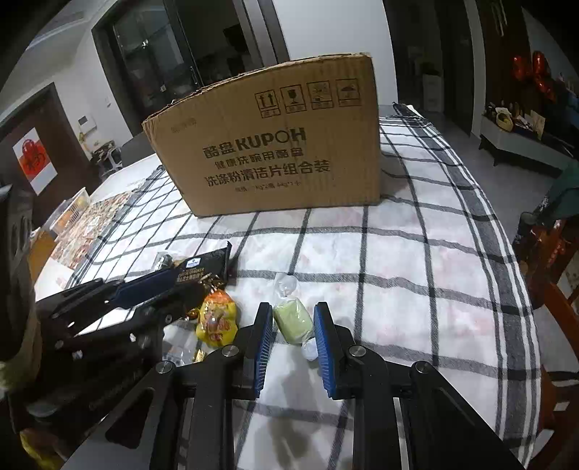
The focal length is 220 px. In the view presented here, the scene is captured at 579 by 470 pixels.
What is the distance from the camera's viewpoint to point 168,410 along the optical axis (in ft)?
0.15

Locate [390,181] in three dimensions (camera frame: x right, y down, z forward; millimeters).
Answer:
(118, -82, 244)

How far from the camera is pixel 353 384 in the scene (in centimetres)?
6.5

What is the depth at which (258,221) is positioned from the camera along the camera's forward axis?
24.7 centimetres

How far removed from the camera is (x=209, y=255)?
0.21 meters

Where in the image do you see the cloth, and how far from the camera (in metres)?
[416, 282], 0.155 metres

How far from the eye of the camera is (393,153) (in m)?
0.29

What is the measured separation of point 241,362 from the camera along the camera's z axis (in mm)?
75

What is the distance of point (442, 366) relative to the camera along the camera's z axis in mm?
108

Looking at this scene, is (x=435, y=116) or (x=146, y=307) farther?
(x=435, y=116)

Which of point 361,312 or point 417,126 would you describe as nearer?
point 361,312

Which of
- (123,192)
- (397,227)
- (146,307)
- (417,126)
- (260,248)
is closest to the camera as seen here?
(146,307)

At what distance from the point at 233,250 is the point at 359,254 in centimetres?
12.6

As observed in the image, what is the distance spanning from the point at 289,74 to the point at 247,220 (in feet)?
0.54

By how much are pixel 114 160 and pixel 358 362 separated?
8.216 feet

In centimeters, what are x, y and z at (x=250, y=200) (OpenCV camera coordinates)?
(-4.7, -5.4, 24.4)

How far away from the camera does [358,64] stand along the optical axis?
11.4 cm
